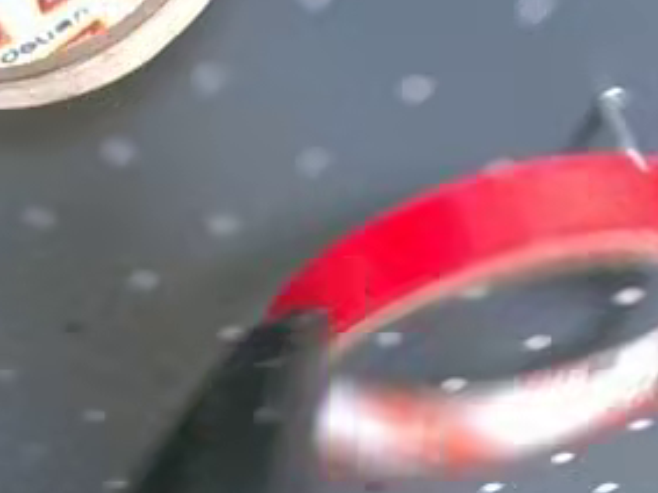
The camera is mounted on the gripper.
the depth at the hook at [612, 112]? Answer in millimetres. About 171 mm from the camera.
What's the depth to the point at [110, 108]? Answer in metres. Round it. Around 0.17 m.
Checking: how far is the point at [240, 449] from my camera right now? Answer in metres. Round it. Roughly 0.10 m.
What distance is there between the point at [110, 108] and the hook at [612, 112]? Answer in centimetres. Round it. Straight line: 9 cm.
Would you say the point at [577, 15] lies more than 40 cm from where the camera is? nope
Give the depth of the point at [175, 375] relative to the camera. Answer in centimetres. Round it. Roughly 22 cm.
